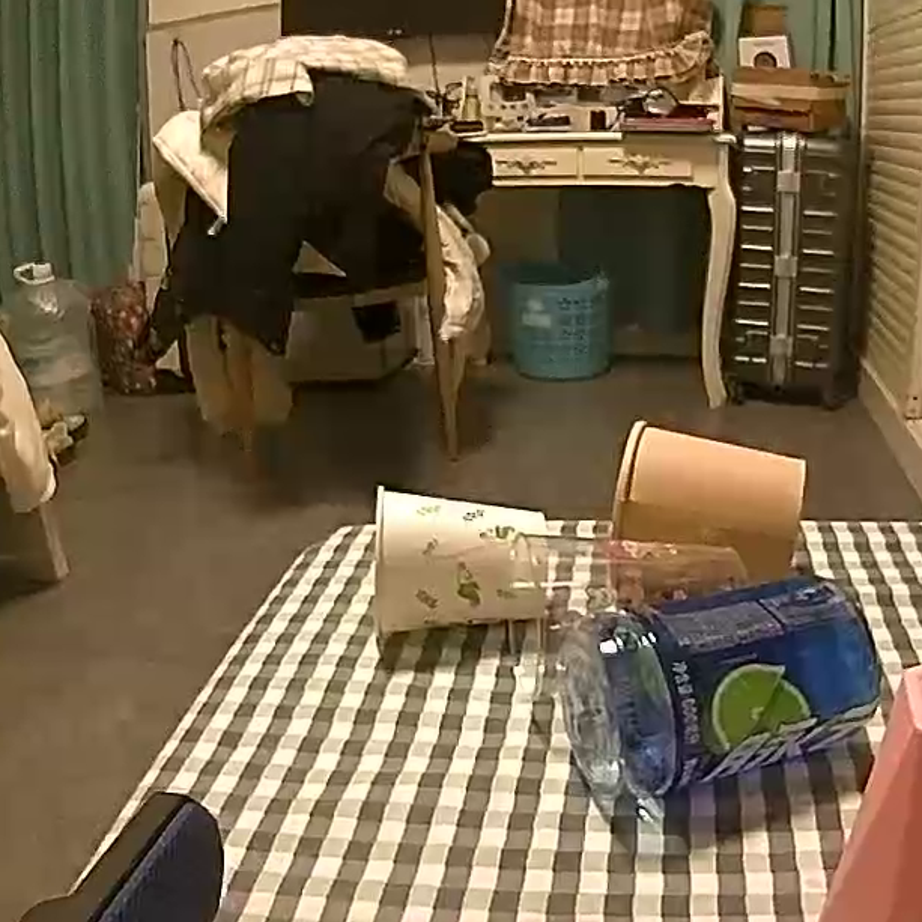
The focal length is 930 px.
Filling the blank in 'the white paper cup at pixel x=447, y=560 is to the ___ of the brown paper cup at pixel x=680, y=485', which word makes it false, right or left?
right
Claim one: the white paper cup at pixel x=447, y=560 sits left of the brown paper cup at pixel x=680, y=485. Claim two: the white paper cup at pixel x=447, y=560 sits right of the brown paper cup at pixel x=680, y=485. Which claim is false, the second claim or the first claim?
the second claim
